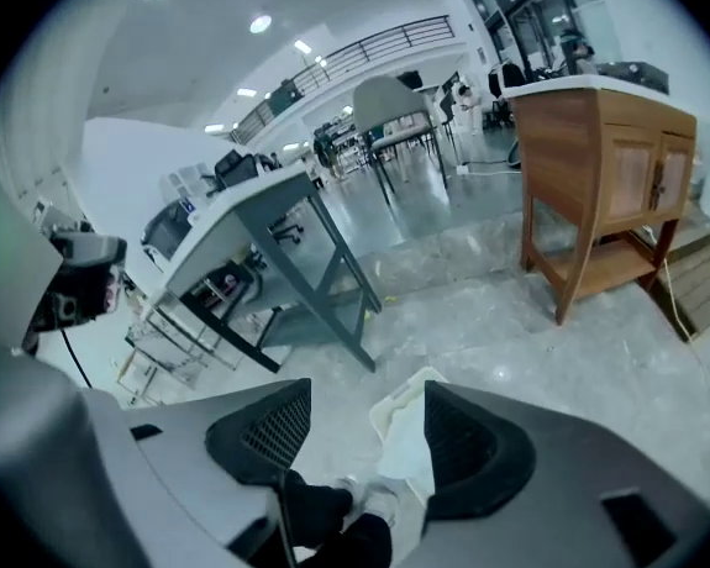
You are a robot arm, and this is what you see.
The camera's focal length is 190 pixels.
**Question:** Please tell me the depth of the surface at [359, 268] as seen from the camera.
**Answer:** 87.7 centimeters

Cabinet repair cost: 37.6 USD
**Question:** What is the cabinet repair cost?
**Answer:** The cabinet repair cost is 37.6 USD.

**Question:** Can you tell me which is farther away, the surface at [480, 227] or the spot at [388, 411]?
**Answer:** the surface at [480, 227]

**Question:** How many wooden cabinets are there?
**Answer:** Just one.

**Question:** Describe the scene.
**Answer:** A wide-angle view shows a large, bright indoor space with a shiny floor, tables, chairs and a piece of wooden furniture. Two dark gripper jaws are in the foreground, with someone's feet and a pale container visible below. A railing runs along an upper level in the background.

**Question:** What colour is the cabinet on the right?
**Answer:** The cabinet is brown.

